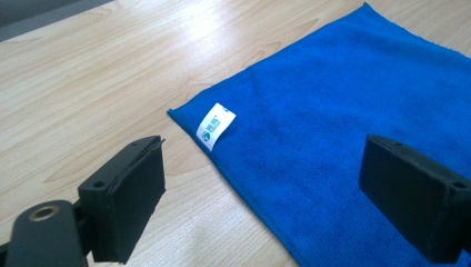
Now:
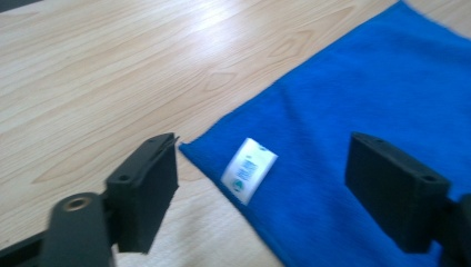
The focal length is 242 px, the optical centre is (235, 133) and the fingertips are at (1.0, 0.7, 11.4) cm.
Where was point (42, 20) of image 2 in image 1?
[44, 44]
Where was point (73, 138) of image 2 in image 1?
[76, 144]
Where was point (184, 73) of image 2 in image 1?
[168, 86]
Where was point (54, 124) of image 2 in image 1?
[59, 133]
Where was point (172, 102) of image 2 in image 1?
[158, 111]
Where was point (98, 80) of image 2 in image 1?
[95, 95]
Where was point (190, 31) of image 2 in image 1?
[174, 48]
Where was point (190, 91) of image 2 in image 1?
[173, 101]
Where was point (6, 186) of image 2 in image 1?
[23, 186]
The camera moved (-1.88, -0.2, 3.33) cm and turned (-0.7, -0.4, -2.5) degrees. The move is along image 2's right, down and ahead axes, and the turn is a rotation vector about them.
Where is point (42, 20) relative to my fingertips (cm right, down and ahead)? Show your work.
Same point in image 1: (44, 44)
Lens distortion: small
Corrected for the turn = (44, 44) rotated by (0.7, 0.4, 2.5) degrees = (50, 33)
Shift in y = 33 − 20 = 13 px
Pixels from centre = 33 − 133 = -100 px
Depth = (focal length × move down − pixels from centre × move ahead) ÷ shift = (242 × (-0.2) − (-100) × 3.33) ÷ 13 = (-48.4 − (-333)) ÷ 13 = 284.6 ÷ 13 = 21.9 cm
Right of the camera ≈ -17.7 cm
Down from the camera ≈ -10.3 cm
Offset = (right, down, depth) − fingertips = (-17.7, -10.3, 21.9) − (1.0, 0.7, 11.4) = (-18.7, -11.0, 10.5) cm
Is that point where the fingertips would close? no
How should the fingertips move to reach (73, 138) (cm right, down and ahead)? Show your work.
Same point in image 1: (76, 144)
Lens distortion: small
Corrected for the turn = (76, 144) rotated by (0.7, 0.4, 2.5) degrees = (78, 134)
Shift in x = 78 − 73 = 5 px, too small to triangulate
Depth ≈ 16.3 cm
Right of the camera = (x − centre x) × depth ÷ focal length = (73 − 235) × 16.3 ÷ 242 = -10.9 cm
Down from the camera = (y − centre y) × depth ÷ focal length = (138 − 133) × 16.3 ÷ 242 = 0.3 cm
Offset = (right, down, depth) − fingertips = (-10.9, 0.3, 16.3) − (1.0, 0.7, 11.4) = (-11.9, -0.4, 4.9) cm
Is that point where the fingertips would close? no
